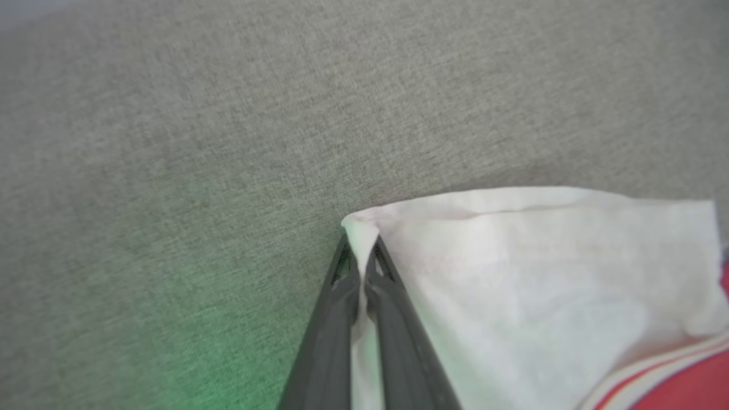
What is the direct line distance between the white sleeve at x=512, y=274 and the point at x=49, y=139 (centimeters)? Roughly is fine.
17 cm
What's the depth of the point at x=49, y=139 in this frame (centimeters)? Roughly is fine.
9 cm
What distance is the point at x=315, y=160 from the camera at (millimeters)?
102 mm
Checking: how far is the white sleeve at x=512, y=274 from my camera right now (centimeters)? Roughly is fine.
10 cm
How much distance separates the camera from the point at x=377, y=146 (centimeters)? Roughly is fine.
10 cm
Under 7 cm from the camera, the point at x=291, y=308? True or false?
False
